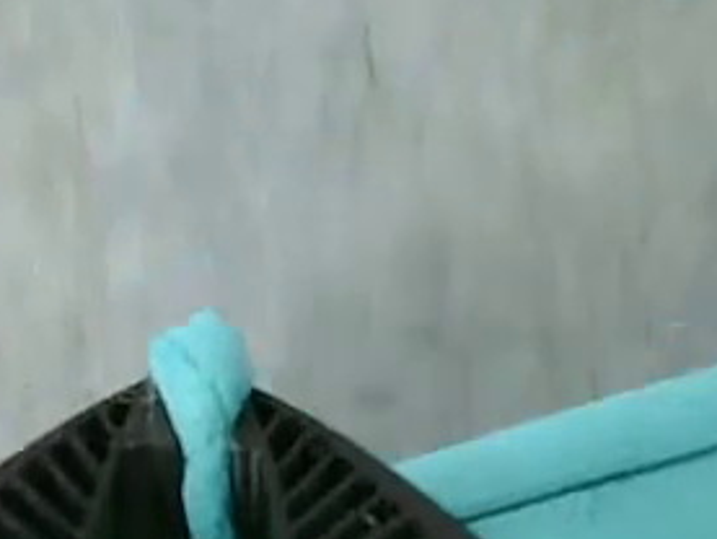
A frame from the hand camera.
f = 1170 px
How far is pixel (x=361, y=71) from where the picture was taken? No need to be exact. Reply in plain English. From the lens, pixel (x=361, y=71) is about 28 cm away.
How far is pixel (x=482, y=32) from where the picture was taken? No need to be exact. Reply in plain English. From the lens, pixel (x=482, y=32) is about 28 cm away.
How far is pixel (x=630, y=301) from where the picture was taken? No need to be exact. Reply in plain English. From the lens, pixel (x=630, y=301) is about 26 cm away.
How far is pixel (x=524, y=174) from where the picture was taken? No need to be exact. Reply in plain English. From the lens, pixel (x=524, y=174) is about 27 cm away.
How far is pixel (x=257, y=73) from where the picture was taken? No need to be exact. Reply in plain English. From the lens, pixel (x=257, y=73) is about 28 cm away.
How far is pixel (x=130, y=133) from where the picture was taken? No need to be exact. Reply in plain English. From the lens, pixel (x=130, y=133) is about 27 cm away.
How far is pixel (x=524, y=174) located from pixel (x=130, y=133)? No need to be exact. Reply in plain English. The estimated distance from pixel (x=130, y=133) to pixel (x=524, y=174) is 9 cm.
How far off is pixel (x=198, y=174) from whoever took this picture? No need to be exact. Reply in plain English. In this image, the depth of pixel (x=198, y=174) is roughly 26 cm.
